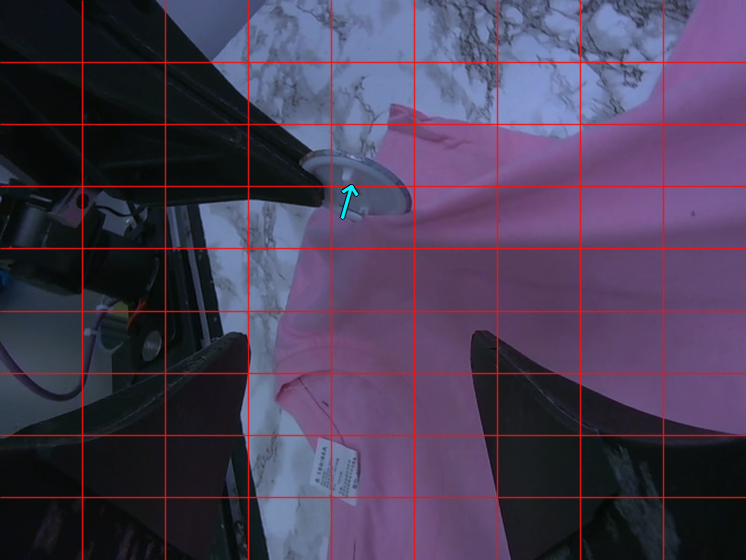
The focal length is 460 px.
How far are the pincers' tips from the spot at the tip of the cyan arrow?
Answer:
around 55 mm
